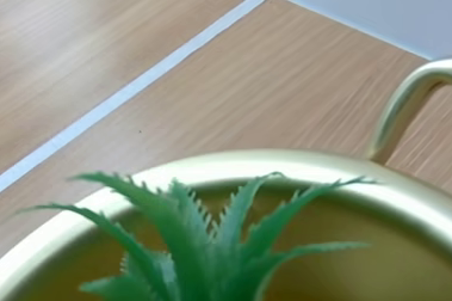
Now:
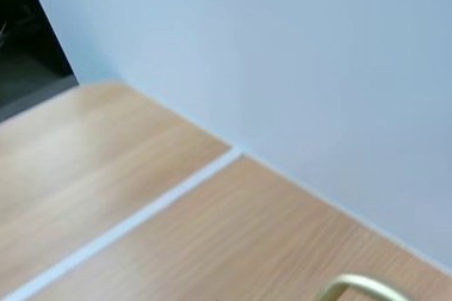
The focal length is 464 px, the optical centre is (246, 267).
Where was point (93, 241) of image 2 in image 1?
[88, 114]
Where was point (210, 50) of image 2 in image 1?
out of view
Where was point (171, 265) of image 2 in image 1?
[182, 134]
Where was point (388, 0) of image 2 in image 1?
out of view
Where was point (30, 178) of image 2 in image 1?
[15, 50]
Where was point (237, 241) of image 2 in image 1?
[266, 99]
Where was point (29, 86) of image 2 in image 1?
hidden
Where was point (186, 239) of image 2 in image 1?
[201, 102]
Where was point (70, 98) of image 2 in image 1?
out of view
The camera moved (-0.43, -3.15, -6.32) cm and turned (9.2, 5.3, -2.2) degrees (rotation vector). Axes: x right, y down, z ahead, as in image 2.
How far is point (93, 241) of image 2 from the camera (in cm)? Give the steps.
Match in image 1: (88, 114)
Lens distortion: small
With the camera's turn undone = (88, 114) rotated by (-9.2, -5.3, 2.2) degrees = (51, 183)
Parallax in y = 183 − 241 = -58 px
Pixels from centre = 183 − 267 = -84 px
Depth = (focal length × move down − pixels from centre × move ahead) ÷ parallax = (464 × (-3.15) − (-84) × (-6.32)) ÷ (-58) = (-1461.6 − 530.88) ÷ (-58) = -1992.48 ÷ (-58) = 34.4 cm
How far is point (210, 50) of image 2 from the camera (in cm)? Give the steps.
Match in image 1: out of view, so can't triangulate
Estimated depth ≈ 33.9 cm
